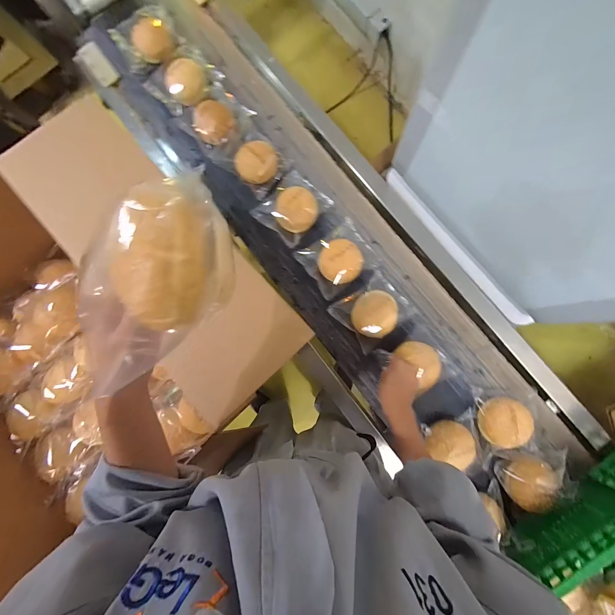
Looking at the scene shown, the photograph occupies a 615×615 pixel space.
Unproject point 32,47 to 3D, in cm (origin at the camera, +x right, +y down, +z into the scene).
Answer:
(-132.3, -125.0, 135.6)

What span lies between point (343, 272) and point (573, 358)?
134.8 cm

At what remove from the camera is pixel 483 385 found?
0.607 meters

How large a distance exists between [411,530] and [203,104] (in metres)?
0.890

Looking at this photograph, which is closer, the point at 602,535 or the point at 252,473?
the point at 252,473

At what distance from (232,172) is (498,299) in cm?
79.1

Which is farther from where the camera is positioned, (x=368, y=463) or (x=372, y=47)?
(x=372, y=47)

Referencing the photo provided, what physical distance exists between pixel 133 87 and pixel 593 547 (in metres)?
1.361

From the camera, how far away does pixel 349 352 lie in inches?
25.47

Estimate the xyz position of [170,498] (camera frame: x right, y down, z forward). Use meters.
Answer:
(-0.146, 0.205, 0.302)

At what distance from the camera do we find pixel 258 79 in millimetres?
715

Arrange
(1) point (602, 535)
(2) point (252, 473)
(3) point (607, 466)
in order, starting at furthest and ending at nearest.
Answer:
(3) point (607, 466) > (1) point (602, 535) > (2) point (252, 473)

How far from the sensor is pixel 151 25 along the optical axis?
0.712 metres

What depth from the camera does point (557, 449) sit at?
581 mm

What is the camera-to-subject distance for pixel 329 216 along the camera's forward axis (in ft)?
2.203

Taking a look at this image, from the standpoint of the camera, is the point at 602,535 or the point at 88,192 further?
the point at 88,192

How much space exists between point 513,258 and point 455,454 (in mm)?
524

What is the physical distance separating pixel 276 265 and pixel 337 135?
35.0 cm

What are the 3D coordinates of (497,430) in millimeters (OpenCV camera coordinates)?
(382, 248, 567)

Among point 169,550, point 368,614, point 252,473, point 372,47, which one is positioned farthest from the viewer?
point 372,47

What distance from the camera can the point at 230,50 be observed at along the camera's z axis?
73.0 centimetres

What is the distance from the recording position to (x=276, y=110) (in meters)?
0.705

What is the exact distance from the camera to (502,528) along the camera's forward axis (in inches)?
20.89
